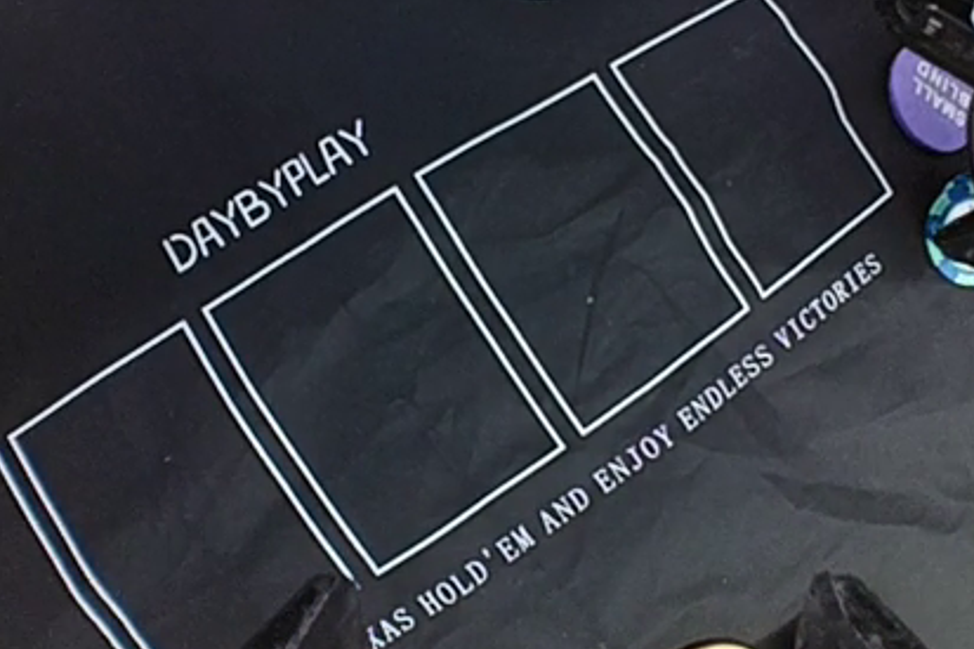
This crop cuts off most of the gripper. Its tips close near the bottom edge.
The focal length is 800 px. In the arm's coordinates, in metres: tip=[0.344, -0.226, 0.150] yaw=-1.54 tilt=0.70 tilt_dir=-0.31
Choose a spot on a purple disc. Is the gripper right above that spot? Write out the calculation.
Purple disc: at (925, 100)
Spot straight below the gripper: (455, 480)
Error right in the image ≈ 0.179 m
Error up in the image ≈ 0.137 m
Image right, in the arm's axes = (cos(yaw), sin(yaw)) = (cos(-1.54), sin(-1.54)) = (0.031, -1.000)
Image up, in the arm's axes = (-sin(yaw), cos(yaw)) = (1.000, 0.031)
Move = error right × image right + error up × image up = 0.179 × (0.031, -1.000) + 0.137 × (1.000, 0.031) = (0.143, -0.175) m
Goal = tip + move = (0.344, -0.226) + (0.143, -0.175) = (0.487, -0.401) m
Length of the move = √(0.143² + (-0.175)²) = 0.226 m
Lined up (within 0.02 m)? 0.226 ≥ 0.02, so no
